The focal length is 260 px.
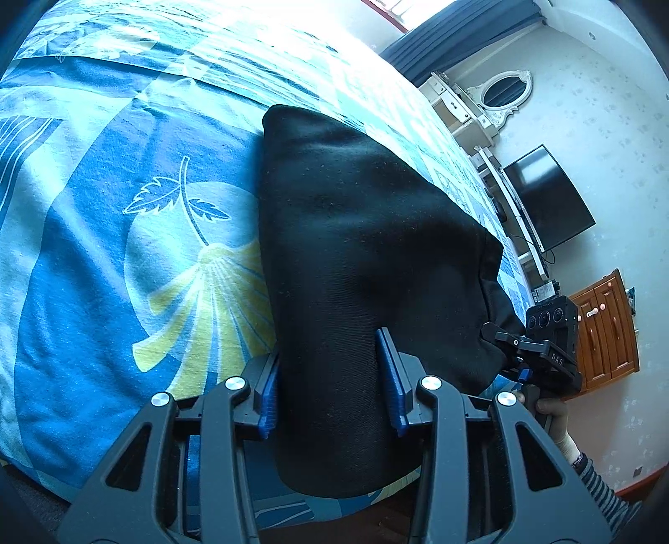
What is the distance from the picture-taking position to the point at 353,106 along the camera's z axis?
36.9cm

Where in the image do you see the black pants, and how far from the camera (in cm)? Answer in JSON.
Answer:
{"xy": [356, 260], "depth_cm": 12.9}

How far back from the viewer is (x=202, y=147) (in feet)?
0.481

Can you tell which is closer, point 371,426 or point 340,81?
point 371,426

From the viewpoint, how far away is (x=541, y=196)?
151.5cm

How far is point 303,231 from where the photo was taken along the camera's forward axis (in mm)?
124

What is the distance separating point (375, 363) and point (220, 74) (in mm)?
297

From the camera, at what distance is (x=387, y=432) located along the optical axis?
0.091 metres

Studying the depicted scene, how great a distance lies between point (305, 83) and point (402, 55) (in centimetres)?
302.6

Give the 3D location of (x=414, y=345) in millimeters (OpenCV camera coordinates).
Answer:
(51, 47, 153)

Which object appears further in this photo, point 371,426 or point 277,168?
point 277,168

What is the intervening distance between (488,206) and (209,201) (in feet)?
3.332

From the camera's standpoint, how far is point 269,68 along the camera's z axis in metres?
0.260

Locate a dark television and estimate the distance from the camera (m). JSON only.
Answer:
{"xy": [548, 199], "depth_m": 1.466}

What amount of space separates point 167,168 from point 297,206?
0.086 meters

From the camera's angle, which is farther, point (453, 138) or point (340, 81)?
point (453, 138)

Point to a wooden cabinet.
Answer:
(611,331)

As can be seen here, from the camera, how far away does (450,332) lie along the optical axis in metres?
0.185

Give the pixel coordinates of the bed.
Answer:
(105, 260)

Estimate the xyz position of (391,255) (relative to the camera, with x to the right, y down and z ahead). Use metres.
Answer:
(0.034, -0.009, 0.152)

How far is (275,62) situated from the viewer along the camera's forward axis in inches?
11.06
